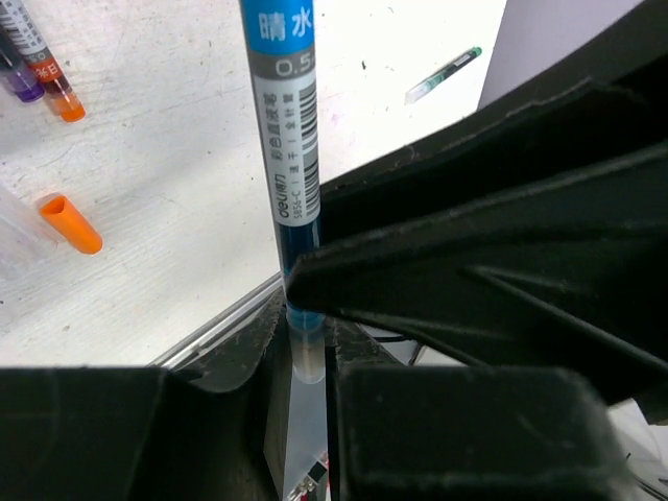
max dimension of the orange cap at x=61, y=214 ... 3 centimetres
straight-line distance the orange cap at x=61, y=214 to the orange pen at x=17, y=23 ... 8 centimetres
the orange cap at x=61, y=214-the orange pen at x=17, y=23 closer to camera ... the orange pen
